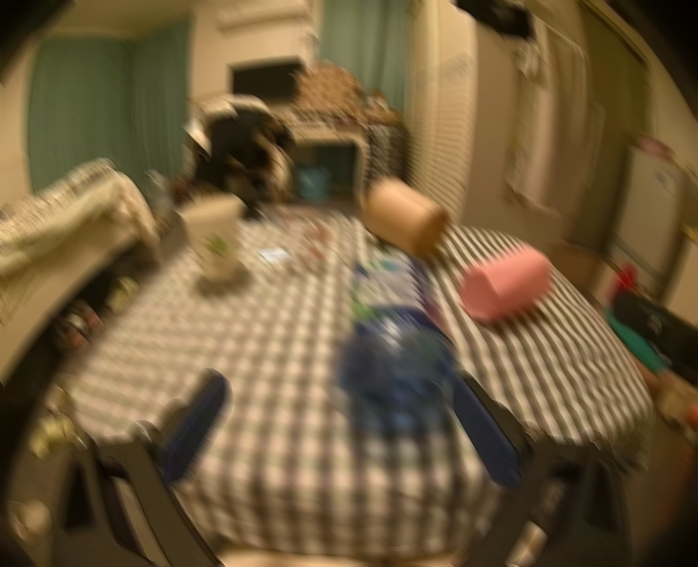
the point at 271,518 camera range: 108 millimetres.
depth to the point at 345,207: 2161 millimetres.
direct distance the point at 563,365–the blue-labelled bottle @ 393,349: 187 millimetres.
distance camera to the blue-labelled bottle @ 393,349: 126 millimetres.
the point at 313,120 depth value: 1872 millimetres.
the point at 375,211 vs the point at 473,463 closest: The point at 473,463.
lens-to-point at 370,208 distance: 327 millimetres.
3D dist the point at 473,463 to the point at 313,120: 2373 millimetres.
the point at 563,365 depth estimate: 174 millimetres.
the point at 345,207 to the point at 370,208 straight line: 1944 millimetres.
